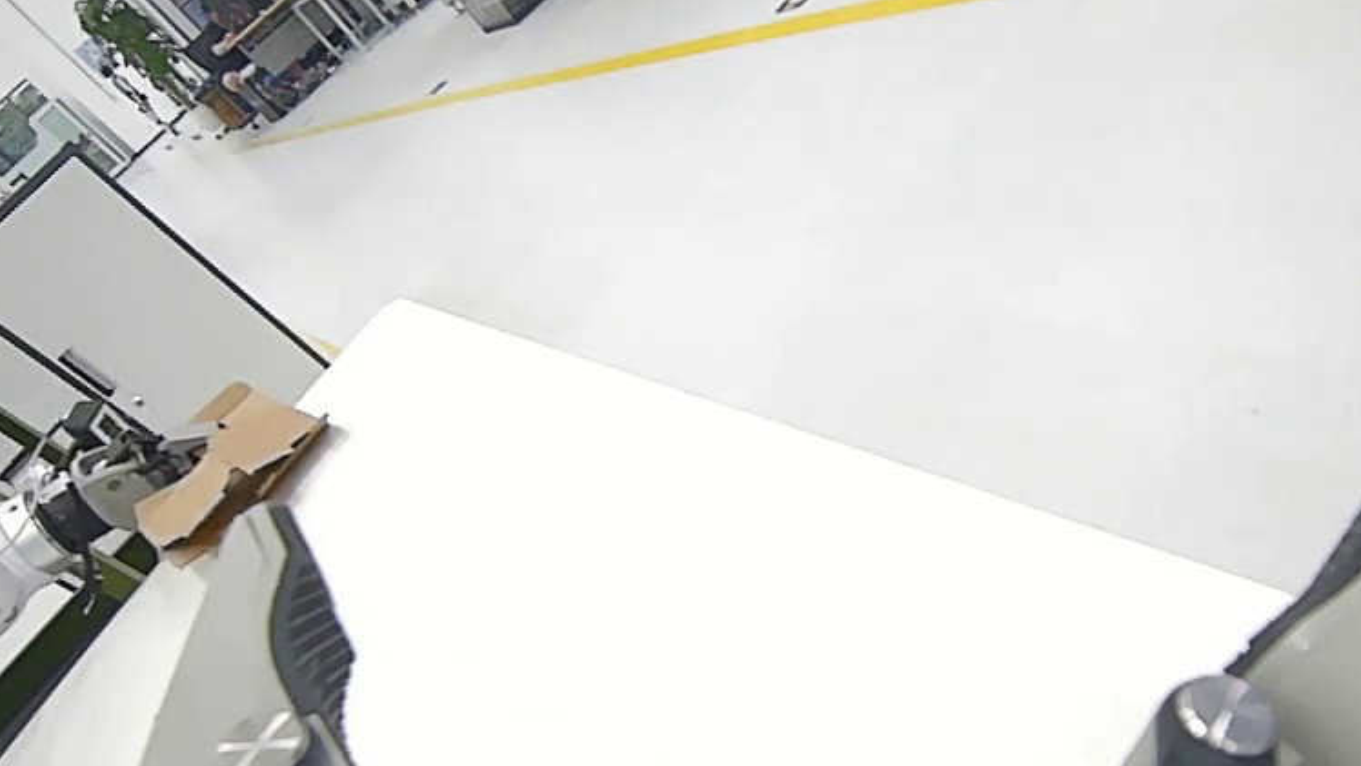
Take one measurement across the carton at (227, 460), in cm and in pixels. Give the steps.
Physical size ≈ 14.7 cm
Edges: (147, 540), (284, 404)
Apparent size = √((284 - 147)² + (540 - 404)²) = 193 px
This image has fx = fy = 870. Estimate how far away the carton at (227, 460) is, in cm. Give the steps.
Depth = focal length · physical size / apparent size = 870 · 14.7 / 193 = 66.3 cm
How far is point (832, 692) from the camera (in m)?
0.30
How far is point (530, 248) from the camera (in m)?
2.20
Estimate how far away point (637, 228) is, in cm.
200.1
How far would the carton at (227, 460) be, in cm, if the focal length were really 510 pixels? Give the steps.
Depth = focal length · physical size / apparent size = 510 · 14.7 / 193 = 38.8 cm
